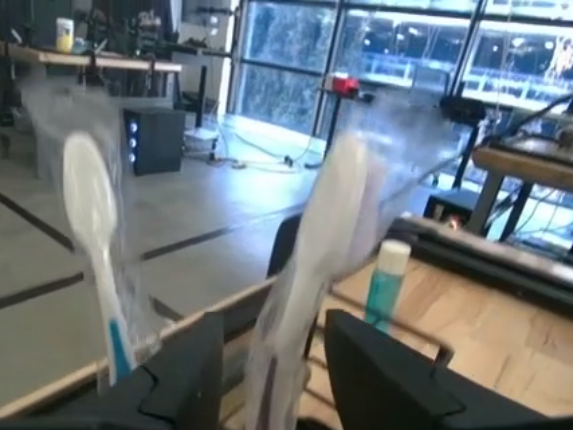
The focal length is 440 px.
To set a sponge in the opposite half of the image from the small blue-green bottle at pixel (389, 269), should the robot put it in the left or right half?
Left.

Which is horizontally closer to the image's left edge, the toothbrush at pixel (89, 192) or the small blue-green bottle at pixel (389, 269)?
The toothbrush.

